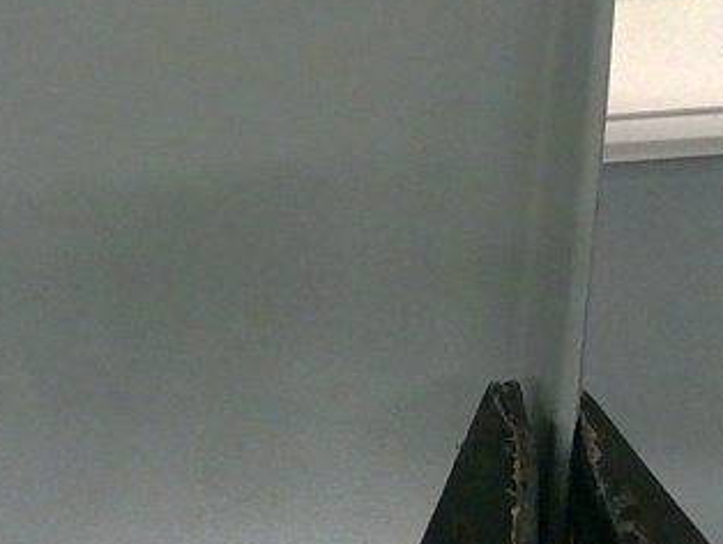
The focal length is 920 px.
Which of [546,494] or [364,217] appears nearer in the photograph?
[546,494]

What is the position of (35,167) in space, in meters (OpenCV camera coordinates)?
(-0.047, -0.016, 0.139)

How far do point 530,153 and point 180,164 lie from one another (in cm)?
5.0

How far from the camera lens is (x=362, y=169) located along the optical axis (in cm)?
12.4

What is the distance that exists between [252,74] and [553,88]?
0.145ft

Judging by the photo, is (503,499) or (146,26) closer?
(503,499)

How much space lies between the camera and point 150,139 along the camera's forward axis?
5.33 inches

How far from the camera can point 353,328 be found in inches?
4.57

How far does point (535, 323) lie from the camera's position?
0.344 feet

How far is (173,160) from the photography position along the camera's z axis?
0.437ft

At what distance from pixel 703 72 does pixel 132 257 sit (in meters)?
0.836

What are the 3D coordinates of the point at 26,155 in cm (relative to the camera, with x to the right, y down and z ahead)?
(-4.9, -1.7, 14.0)

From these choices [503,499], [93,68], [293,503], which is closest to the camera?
[503,499]

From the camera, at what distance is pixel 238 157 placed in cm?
13.1

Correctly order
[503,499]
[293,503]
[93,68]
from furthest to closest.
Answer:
[93,68]
[293,503]
[503,499]

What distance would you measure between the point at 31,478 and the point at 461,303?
2.30 inches

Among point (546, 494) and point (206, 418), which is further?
point (206, 418)

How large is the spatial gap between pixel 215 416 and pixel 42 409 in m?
0.024

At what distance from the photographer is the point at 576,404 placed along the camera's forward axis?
0.090 m

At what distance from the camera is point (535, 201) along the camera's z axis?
115 mm

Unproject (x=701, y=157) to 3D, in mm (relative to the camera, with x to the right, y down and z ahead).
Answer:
(360, -121, 943)

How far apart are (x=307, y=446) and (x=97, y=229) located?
4.5 centimetres

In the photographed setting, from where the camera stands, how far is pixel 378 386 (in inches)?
4.43
